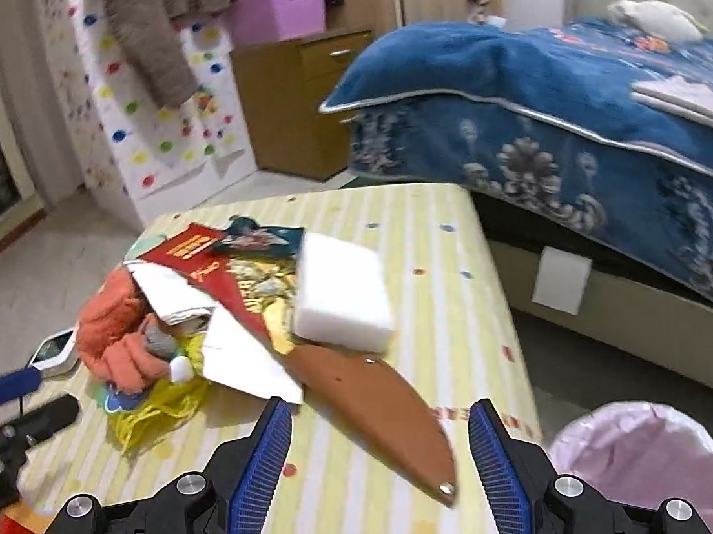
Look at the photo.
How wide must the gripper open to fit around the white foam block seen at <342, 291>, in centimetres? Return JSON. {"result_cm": 7.0}
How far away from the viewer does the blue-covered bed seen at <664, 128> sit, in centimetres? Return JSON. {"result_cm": 34.9}
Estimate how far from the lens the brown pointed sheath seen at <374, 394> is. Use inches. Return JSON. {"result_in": 10.0}
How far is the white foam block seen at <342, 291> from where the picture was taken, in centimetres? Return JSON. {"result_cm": 28.7}
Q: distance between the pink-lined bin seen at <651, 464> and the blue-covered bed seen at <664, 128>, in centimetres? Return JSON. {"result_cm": 42.0}
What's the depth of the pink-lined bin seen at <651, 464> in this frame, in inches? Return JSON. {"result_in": 15.8}
